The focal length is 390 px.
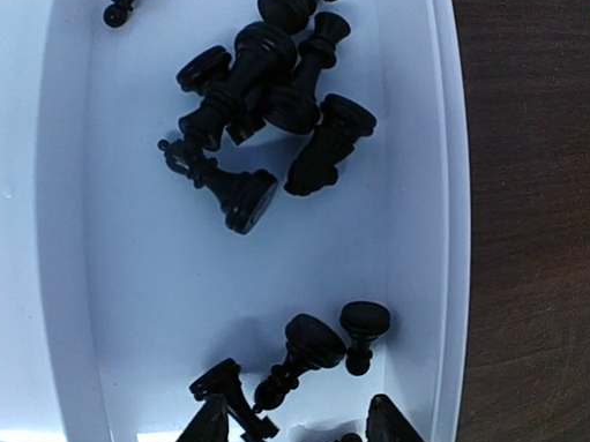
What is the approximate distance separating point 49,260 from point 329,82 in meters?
0.099

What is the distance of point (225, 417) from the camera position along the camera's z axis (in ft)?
0.303

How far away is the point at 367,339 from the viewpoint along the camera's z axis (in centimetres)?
11.8

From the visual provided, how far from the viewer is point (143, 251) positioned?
0.114 m

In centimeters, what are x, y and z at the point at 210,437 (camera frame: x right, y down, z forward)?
(-1.8, 4.7, 7.5)

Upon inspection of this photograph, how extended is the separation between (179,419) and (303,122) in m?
0.105

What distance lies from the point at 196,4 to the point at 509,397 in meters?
0.197

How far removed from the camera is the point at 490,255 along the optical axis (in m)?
0.136

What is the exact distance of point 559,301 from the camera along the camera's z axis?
0.143 meters

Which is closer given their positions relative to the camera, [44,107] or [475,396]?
[44,107]

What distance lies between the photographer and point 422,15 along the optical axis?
0.299ft

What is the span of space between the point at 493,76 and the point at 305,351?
0.403 ft

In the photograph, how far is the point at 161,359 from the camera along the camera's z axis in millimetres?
117

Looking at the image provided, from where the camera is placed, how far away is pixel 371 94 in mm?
122

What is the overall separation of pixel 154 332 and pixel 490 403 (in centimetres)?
13.6

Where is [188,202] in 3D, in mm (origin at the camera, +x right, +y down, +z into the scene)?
(-32, -5, 116)

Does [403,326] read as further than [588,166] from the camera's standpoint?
No

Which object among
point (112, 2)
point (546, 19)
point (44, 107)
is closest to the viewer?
point (44, 107)

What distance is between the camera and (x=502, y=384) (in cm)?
14.1

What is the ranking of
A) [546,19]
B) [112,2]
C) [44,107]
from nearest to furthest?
[44,107], [112,2], [546,19]

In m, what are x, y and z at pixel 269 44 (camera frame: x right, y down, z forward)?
(-0.007, -0.048, 0.099)

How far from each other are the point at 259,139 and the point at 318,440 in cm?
10.6
